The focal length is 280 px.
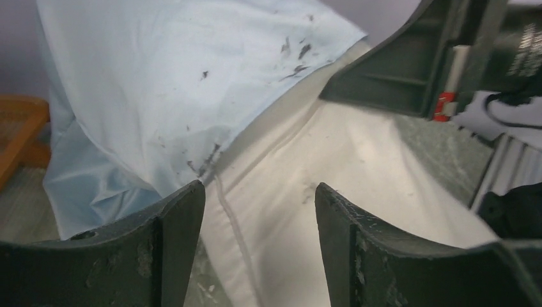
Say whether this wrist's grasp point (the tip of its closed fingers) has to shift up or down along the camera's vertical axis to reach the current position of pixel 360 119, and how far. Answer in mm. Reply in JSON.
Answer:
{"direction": "up", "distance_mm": 45}

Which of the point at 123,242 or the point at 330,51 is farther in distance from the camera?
the point at 330,51

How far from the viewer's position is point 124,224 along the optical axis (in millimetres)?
88

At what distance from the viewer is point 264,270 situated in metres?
0.192

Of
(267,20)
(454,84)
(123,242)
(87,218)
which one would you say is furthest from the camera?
(87,218)

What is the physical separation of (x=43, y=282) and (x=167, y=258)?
0.050 m

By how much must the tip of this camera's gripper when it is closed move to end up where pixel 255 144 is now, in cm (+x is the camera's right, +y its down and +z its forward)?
(-0.5, -2.6, 5.7)

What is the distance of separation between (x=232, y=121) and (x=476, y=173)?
1.892 ft

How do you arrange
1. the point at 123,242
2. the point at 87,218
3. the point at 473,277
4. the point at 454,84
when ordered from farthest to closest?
the point at 87,218, the point at 454,84, the point at 123,242, the point at 473,277

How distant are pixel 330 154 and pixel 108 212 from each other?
0.815ft

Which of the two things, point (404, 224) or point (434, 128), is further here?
point (434, 128)

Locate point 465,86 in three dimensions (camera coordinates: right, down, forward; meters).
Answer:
(0.125, -0.044, 0.174)

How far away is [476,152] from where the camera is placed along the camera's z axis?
59.2 cm

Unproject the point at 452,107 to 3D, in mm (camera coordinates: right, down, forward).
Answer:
(120, -32, 181)

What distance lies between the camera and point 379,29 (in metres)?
0.661

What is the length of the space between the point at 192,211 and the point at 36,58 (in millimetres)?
531

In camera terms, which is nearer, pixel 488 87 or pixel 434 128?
pixel 488 87

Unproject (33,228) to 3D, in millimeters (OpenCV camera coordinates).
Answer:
(-375, 116, 432)

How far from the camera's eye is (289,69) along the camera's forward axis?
0.203 meters

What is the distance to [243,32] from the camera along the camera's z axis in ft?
0.723

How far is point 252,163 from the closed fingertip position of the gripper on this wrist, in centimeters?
5.7

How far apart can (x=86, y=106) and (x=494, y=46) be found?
12.65 inches

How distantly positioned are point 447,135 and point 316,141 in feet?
1.792

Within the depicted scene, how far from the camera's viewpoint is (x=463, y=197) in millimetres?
522

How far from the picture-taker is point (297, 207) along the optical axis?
0.198 meters

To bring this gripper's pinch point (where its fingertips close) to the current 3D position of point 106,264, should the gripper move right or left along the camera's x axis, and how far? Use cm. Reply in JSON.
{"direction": "left", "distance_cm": 3.0}

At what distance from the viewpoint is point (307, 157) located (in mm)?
202
